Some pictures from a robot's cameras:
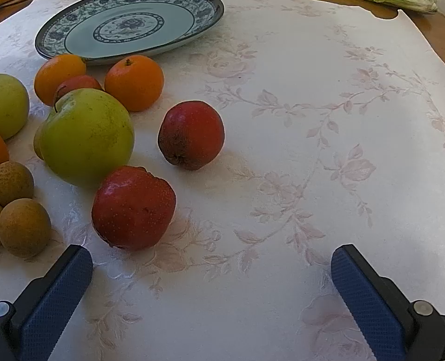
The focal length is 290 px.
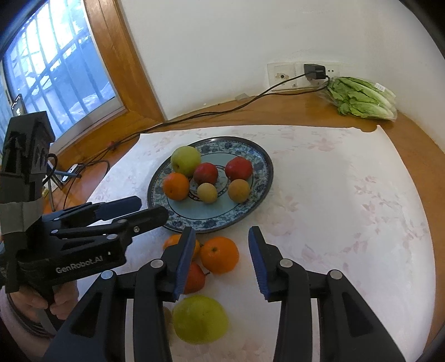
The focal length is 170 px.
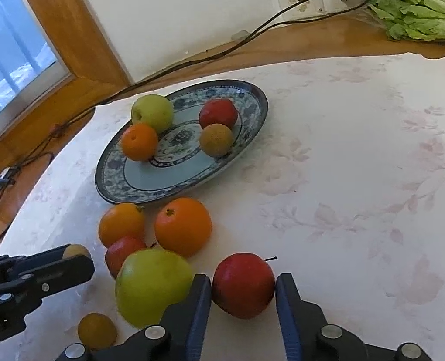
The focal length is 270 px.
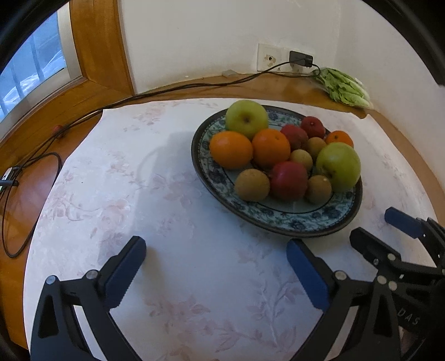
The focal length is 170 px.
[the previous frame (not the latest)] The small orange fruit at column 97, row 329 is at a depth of 0.129 m.
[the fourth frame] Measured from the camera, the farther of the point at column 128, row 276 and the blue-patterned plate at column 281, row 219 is the blue-patterned plate at column 281, row 219.
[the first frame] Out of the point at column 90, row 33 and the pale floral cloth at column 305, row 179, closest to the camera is the pale floral cloth at column 305, row 179.
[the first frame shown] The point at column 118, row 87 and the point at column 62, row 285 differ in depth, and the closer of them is the point at column 62, row 285.
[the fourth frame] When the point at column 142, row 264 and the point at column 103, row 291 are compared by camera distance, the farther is the point at column 142, row 264.
